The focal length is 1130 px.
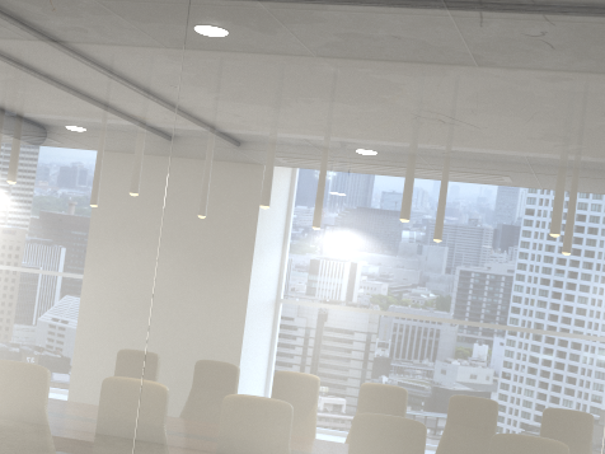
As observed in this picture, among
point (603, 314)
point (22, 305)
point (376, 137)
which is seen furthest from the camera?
point (22, 305)

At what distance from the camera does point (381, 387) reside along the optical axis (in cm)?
468

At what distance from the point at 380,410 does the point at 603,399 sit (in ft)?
2.97

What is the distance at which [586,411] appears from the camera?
175 inches

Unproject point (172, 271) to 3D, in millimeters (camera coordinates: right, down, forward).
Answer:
(-577, 199, 5002)

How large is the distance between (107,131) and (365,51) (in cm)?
123

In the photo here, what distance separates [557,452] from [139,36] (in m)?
2.59

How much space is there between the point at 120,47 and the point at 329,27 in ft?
3.23

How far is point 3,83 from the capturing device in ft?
17.5

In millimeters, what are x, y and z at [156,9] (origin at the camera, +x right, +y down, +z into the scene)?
(-654, -974, 5165)

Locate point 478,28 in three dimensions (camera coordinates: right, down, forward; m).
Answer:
(0.73, -0.82, 4.74)

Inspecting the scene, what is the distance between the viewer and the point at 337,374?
4738 mm

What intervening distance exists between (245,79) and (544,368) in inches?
70.7

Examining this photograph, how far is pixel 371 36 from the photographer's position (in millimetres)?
4865

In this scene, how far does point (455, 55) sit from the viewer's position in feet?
15.6

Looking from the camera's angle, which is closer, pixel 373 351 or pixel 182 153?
pixel 373 351

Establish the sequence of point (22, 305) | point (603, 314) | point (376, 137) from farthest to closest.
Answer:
point (22, 305) → point (376, 137) → point (603, 314)

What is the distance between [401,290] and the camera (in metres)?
4.70

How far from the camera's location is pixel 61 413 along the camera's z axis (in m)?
5.08

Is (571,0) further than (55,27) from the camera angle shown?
No

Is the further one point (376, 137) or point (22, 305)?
point (22, 305)

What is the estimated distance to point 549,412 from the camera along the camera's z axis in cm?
448

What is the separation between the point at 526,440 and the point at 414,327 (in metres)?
0.65
